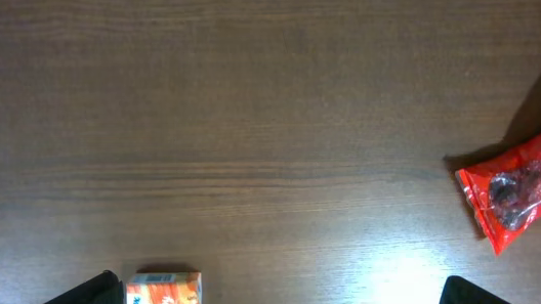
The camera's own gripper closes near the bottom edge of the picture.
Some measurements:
Before grasping, in my camera's picture, do I need to go up or down to point straight at the crinkly orange-white packet near <163, 294>?

Looks like down.

do i go right to grab the crinkly orange-white packet near <163, 294>?

no

how far forward along the gripper's pointing direction is the crinkly orange-white packet near <163, 294> relative to the finger tips

Estimated 18.4 cm.

